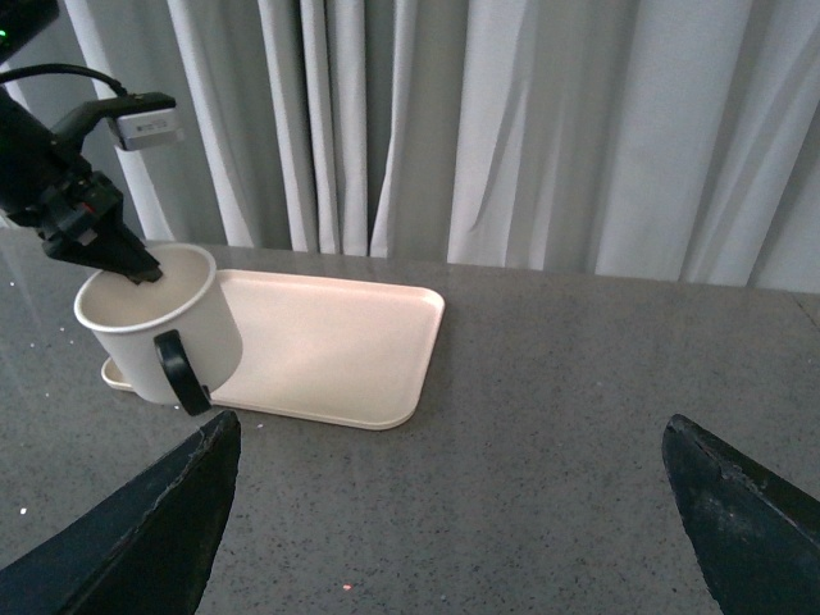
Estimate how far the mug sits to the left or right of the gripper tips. 16.3 cm left
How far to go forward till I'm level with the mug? 19.9 cm
